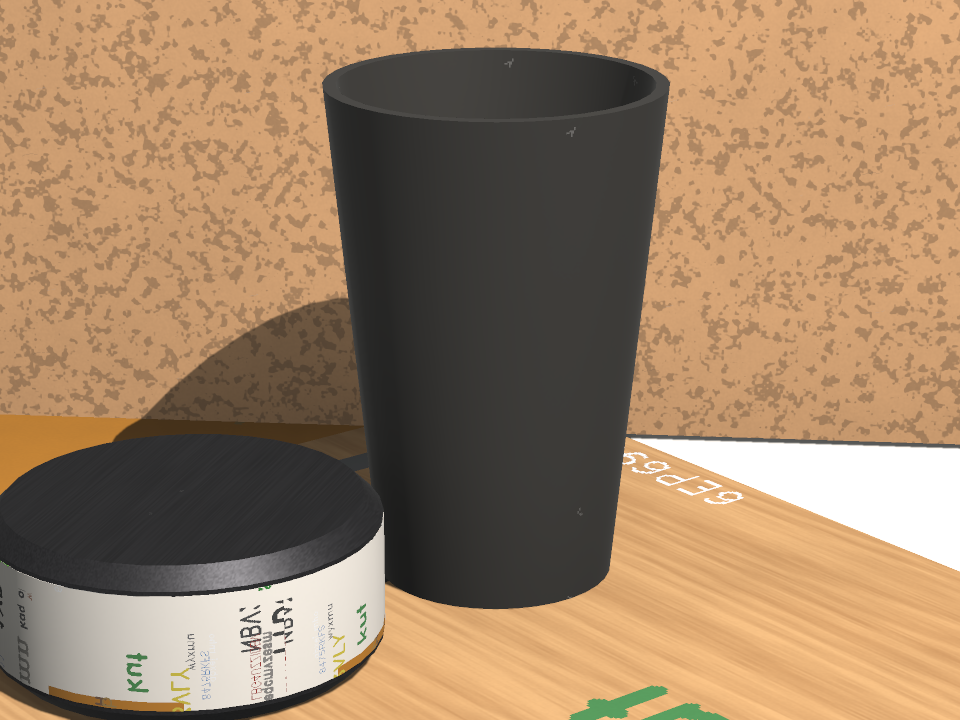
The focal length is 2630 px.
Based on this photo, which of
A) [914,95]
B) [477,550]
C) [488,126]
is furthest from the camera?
[914,95]

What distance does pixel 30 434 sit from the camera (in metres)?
0.700

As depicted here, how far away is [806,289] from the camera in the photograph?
0.683 metres

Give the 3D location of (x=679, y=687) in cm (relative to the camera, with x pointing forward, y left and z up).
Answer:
(55.2, -4.2, -6.9)

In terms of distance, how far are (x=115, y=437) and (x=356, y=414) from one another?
6.4 cm

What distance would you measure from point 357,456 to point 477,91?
0.379 feet

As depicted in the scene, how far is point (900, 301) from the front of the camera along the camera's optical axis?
2.235 ft

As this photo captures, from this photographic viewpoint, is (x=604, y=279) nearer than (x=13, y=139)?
Yes

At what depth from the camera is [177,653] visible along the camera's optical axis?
1.725 ft

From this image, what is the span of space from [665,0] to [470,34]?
50mm

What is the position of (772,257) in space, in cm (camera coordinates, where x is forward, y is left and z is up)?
(68.1, -7.6, 2.6)

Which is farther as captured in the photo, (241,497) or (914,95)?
(914,95)

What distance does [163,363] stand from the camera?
706 millimetres

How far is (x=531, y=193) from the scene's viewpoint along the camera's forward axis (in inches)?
21.68

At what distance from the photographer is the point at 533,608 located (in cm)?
59.1

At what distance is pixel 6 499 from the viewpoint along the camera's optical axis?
0.558 meters

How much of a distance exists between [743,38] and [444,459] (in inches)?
6.03
